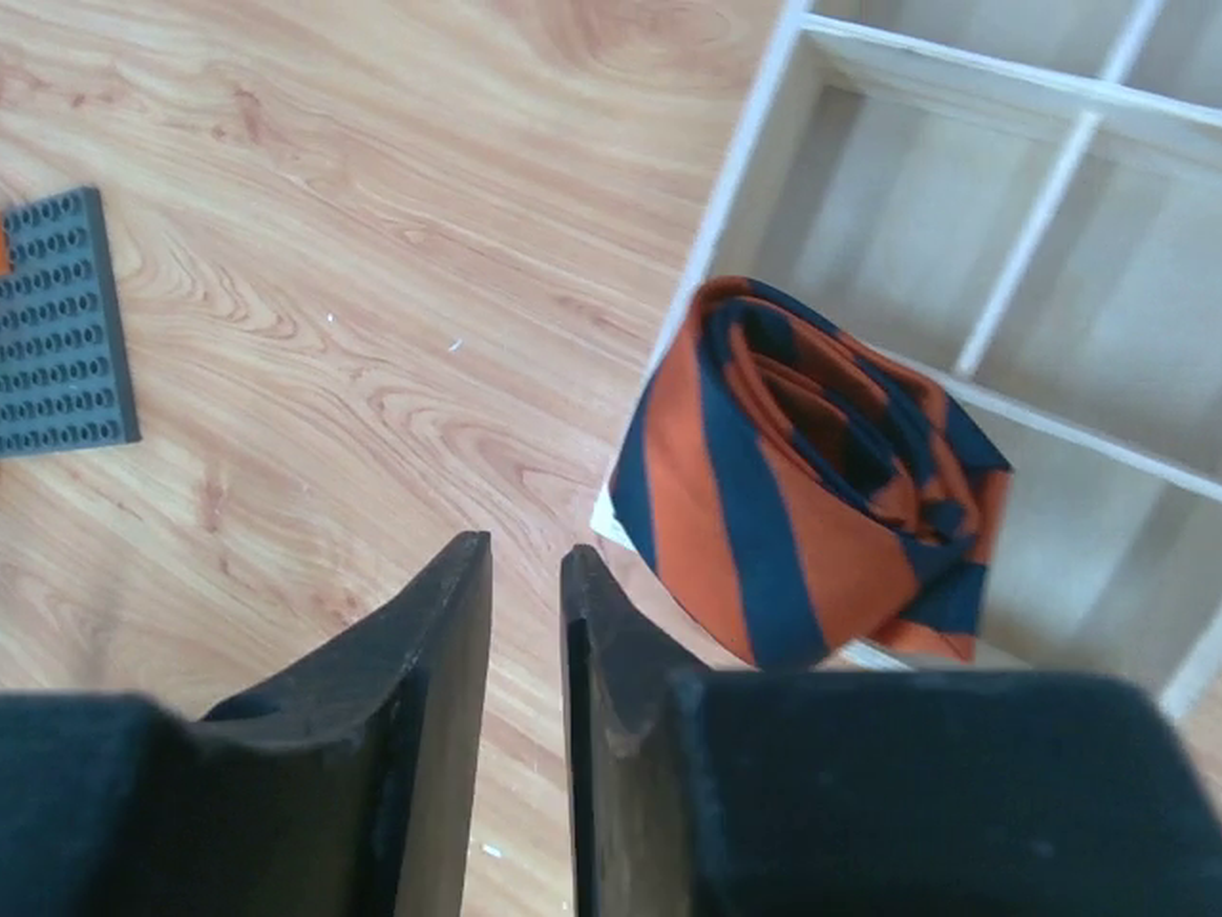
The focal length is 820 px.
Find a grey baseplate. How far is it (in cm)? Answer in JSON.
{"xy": [42, 390], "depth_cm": 43.0}
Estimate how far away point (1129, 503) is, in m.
0.241
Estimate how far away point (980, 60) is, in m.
0.199
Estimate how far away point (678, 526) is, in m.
0.213
